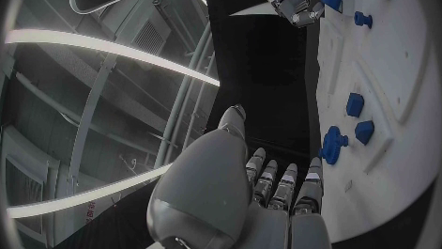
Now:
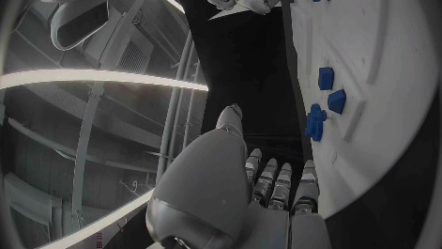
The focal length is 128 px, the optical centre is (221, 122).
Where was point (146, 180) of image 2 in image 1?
[146, 161]
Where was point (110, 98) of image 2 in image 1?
[121, 72]
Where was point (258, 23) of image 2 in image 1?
[279, 29]
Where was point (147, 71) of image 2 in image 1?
[161, 54]
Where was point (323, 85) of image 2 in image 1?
[351, 111]
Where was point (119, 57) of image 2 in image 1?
[135, 34]
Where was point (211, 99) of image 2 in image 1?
[221, 95]
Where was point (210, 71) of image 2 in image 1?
[224, 67]
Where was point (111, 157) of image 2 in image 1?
[114, 131]
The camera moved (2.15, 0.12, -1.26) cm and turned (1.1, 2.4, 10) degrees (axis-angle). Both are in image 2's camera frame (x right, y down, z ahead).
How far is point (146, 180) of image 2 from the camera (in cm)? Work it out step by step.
Match in image 1: (146, 161)
Lens distortion: too large to triangulate
Estimated depth ~ 231.0 cm
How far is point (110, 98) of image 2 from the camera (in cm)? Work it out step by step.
Match in image 1: (121, 72)
Lens distortion: too large to triangulate
Estimated depth ~ 162.5 cm
